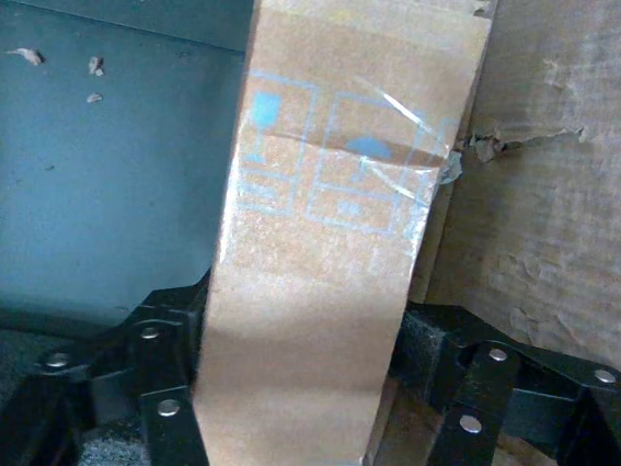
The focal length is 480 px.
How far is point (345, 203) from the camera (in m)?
0.119
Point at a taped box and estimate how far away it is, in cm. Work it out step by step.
Location: (364, 60)
Edges: (221, 222), (416, 253)
Apparent size = √((416 − 221)² + (253 − 222)²) = 197 px
Real size ≈ 5.0 cm
Depth = focal length × real size / apparent size = 480 × 5.0 / 197 = 12.2 cm
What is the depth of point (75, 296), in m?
0.283
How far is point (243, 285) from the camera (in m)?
0.124
